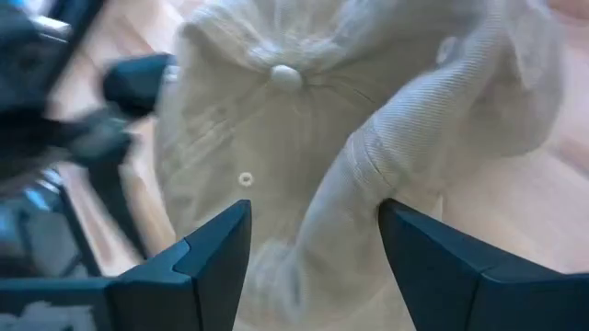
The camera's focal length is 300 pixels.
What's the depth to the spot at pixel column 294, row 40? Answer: approx. 151 millimeters
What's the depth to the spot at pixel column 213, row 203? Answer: approx. 162 millimeters
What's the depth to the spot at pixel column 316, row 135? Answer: approx. 160 millimeters
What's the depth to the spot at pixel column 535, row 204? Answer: approx. 146 millimeters
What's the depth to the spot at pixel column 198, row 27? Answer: approx. 152 millimeters
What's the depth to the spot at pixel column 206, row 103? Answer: approx. 163 millimeters
